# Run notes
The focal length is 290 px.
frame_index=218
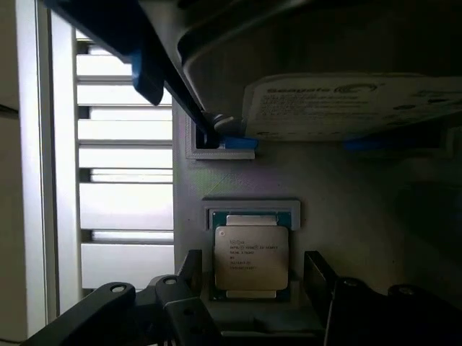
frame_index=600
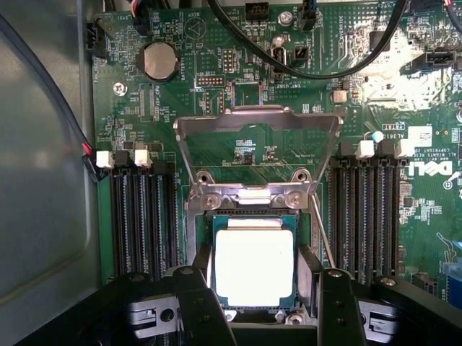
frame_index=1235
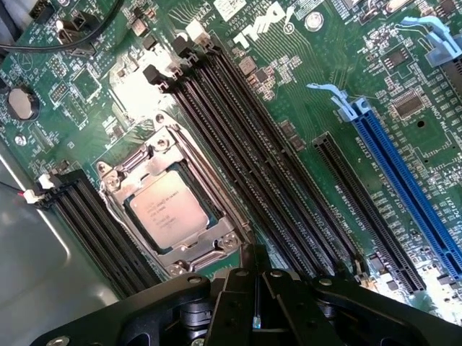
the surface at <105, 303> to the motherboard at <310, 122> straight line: 19.6 cm
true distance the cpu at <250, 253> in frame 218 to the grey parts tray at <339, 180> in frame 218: 6.8 cm
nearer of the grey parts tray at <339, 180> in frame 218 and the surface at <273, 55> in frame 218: the surface at <273, 55> in frame 218
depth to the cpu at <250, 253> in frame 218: 15.9 cm
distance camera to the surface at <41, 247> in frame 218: 17.9 cm
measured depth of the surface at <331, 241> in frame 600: 16.1 cm
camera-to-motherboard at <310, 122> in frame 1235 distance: 14.1 cm
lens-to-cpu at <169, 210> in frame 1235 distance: 17.1 cm
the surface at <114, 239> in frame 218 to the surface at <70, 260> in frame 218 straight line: 3.2 cm
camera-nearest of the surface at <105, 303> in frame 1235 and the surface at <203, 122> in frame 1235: the surface at <203, 122> in frame 1235
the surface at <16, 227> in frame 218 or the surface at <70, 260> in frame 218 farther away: the surface at <16, 227> in frame 218
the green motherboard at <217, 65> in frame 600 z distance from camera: 16.1 cm
